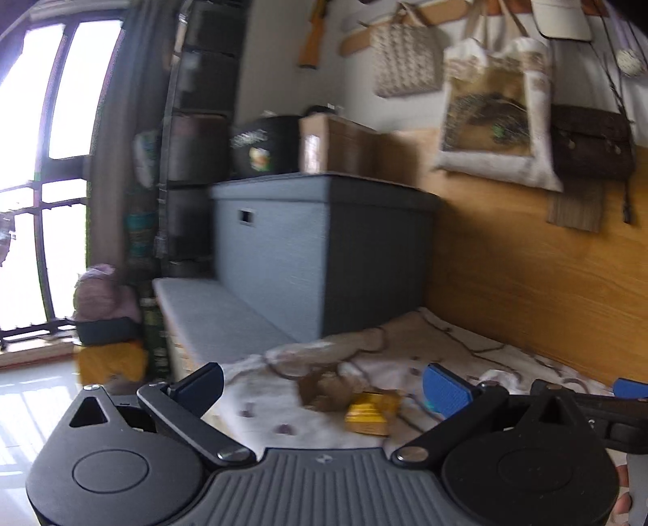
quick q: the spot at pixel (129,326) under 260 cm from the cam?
yep

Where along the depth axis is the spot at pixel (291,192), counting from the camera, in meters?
0.60 m or so.

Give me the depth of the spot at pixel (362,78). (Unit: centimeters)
Roughly 88 cm from the viewpoint.

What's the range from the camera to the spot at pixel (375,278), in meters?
It's 0.66 m away.

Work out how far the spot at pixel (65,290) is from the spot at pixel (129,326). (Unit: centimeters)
Around 76 cm.

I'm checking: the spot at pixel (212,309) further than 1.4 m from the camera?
nope

